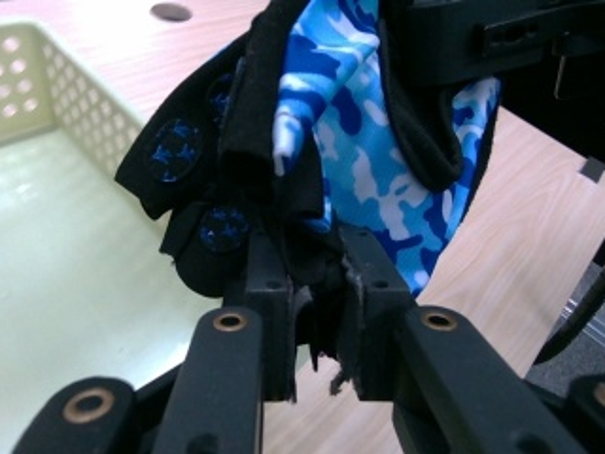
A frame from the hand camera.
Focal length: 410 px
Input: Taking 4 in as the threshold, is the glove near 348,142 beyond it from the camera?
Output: yes
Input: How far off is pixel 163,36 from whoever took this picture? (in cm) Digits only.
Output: 45.0
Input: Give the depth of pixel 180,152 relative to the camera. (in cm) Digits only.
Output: 11.3
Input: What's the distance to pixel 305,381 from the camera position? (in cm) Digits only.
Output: 24.1
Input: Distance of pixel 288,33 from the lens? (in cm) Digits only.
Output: 10.6
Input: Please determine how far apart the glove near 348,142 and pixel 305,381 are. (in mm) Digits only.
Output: 167
